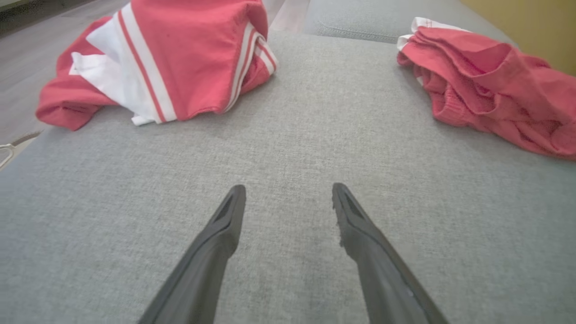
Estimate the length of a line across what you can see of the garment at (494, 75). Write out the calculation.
Physical span ≈ 6.5 cm
Edge pixels: (477, 129), (506, 43)
Span in the image = √((506 − 477)² + (129 − 43)²) = 91 px
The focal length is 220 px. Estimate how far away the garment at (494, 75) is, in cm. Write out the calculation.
Distance from the camera = focal length × physical span / span in the image = 220 × 6.5 / 91 = 15.7 cm
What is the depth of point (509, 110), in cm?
16.4
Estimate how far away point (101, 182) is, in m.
0.150
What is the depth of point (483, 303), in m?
0.115
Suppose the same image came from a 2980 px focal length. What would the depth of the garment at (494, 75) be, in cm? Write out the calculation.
Distance from the camera = focal length × physical span / span in the image = 2980 × 6.5 / 91 = 212.9 cm
